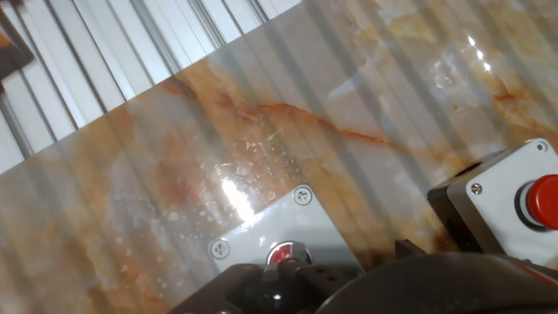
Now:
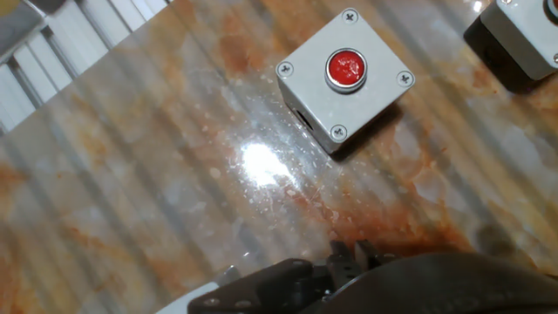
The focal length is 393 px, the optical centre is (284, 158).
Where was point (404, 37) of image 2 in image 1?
[364, 187]
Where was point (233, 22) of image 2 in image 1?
[177, 145]
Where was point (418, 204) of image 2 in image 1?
out of view
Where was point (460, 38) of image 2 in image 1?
[423, 198]
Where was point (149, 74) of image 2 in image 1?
[68, 194]
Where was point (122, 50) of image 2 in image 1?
[41, 160]
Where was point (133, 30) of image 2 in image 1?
[58, 138]
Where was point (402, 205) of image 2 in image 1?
out of view
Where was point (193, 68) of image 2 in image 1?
[121, 193]
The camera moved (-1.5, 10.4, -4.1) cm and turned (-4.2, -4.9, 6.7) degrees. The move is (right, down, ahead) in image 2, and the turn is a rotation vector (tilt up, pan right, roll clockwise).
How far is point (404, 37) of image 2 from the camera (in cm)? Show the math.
In image 1: (364, 187)
Lens distortion: small
With the camera's turn undone = (364, 187) rotated by (4.2, 4.9, -6.7) degrees = (401, 147)
Disparity in y = 147 − 37 = 110 px
Pixels from centre = 147 − 158 = -11 px
Depth = (focal length × move down − pixels from centre × move ahead) / disparity = (393 × 10.4 − (-11) × (-4.1)) / 110 = (4087.2 − 45.1) / 110 = 4042.1 / 110 = 36.7 cm
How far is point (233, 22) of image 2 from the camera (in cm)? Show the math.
In image 1: (177, 145)
Lens distortion: small
With the camera's turn undone = (177, 145) rotated by (4.2, 4.9, -6.7) degrees = (210, 127)
Disparity in y = 127 − 22 = 105 px
Pixels from centre = 127 − 158 = -31 px
Depth = (focal length × move down − pixels from centre × move ahead) / disparity = (393 × 10.4 − (-31) × (-4.1)) / 105 = (4087.2 − 127.1) / 105 = 3960.1 / 105 = 37.7 cm
